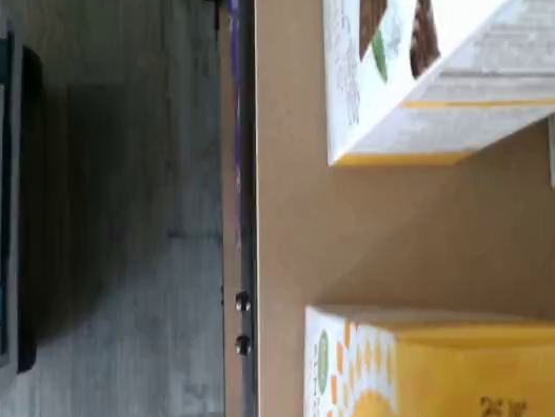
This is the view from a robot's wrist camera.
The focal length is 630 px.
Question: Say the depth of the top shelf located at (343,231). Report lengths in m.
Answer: Around 0.260 m

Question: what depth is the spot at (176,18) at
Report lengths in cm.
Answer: Around 103.2 cm

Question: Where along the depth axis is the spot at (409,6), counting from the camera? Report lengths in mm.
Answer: Around 150 mm

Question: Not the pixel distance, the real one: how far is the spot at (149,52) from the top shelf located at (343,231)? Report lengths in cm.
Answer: Around 83.6 cm

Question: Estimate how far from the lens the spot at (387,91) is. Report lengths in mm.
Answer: Around 173 mm

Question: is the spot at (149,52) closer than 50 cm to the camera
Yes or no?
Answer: No

